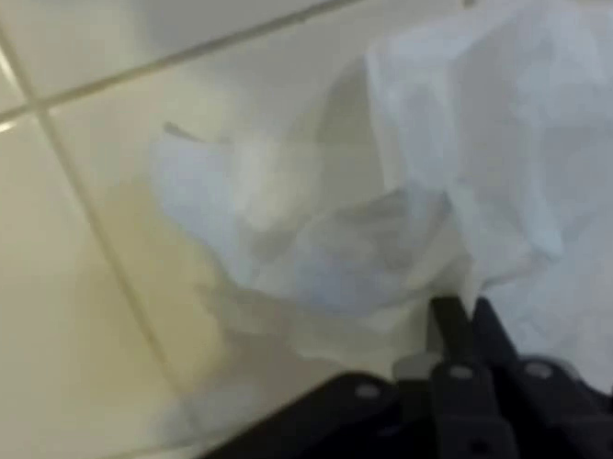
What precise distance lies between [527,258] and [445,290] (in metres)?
0.022

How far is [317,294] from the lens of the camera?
0.175m

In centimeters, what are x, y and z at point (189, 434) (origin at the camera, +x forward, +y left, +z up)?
(21.7, 3.8, -6.6)

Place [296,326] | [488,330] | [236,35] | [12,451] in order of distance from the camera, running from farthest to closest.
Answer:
[12,451] → [296,326] → [236,35] → [488,330]

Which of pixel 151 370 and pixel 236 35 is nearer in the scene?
pixel 236 35

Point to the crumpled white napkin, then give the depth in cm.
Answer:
(597, 129), 15.9 cm

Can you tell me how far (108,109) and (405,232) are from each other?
8.2cm

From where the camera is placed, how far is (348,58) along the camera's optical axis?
0.168 m

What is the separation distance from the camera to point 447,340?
14.2 cm

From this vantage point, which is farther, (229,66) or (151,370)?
(151,370)

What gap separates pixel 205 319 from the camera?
20.0cm

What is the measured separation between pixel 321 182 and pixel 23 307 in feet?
0.322

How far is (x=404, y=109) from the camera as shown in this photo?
16.1 cm

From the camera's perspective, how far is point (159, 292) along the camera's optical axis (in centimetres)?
19.7

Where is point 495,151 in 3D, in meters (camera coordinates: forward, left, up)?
(0.160, -0.045, 0.018)

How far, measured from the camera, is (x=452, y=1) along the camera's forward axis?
161mm

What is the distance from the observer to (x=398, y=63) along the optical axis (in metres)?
0.162

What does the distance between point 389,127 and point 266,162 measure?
0.116ft
